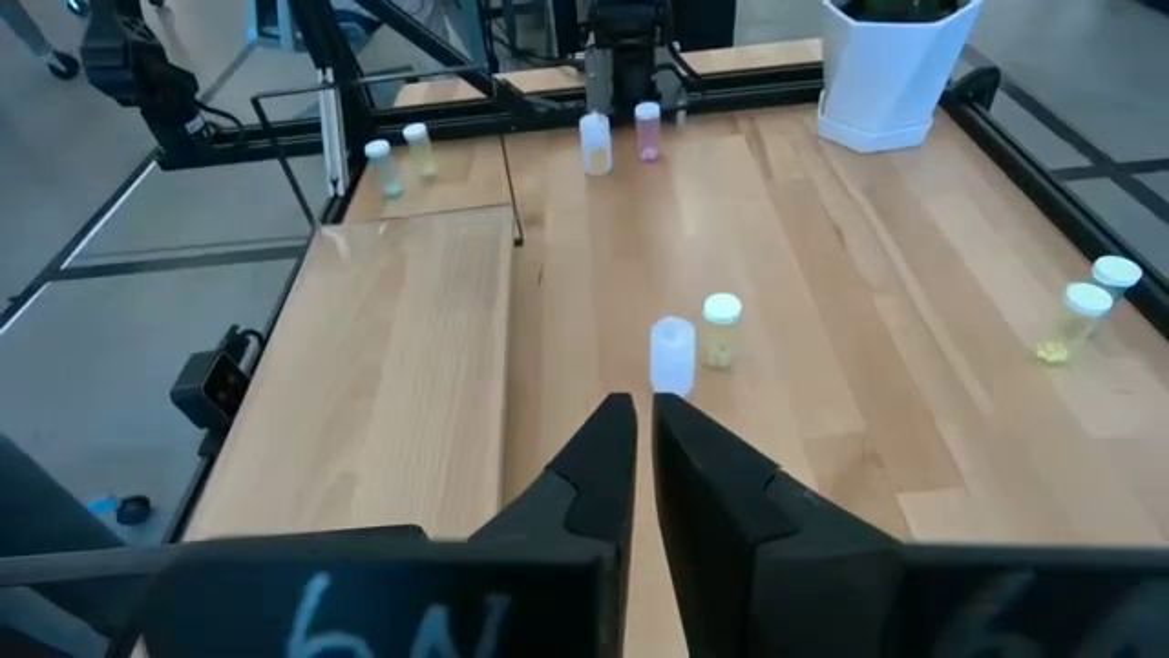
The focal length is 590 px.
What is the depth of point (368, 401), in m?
0.425
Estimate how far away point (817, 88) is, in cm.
74.9
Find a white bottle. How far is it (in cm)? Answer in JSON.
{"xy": [594, 121], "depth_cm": 64.5}
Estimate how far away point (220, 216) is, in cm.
234.8
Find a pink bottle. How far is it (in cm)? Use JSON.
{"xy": [647, 112], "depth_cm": 65.2}
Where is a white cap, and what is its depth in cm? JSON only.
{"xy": [1115, 271], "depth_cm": 41.8}
